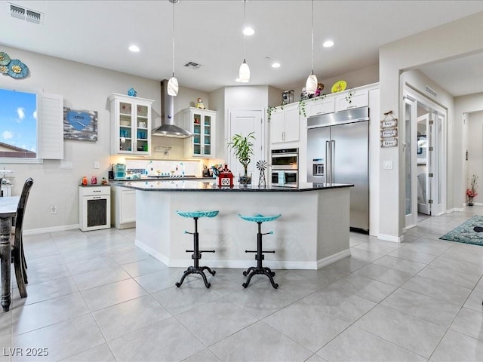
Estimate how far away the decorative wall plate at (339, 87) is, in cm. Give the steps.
Opposite edges: (330, 88), (347, 84)
True size: about 31.3 cm
Apparent size = sqrt((347 - 330)^2 + (88 - 84)^2) = 17 px
Focal length: about 260 px
Distance = focal length * true size / apparent size = 260 * 31.3 / 17 = 478.7 cm
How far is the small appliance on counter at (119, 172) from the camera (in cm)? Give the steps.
Opposite edges: (119, 163), (119, 179)
True size: about 31.4 cm
Apparent size = 179 - 163 = 16 px
Distance = focal length * true size / apparent size = 260 * 31.4 / 16 = 510.2 cm
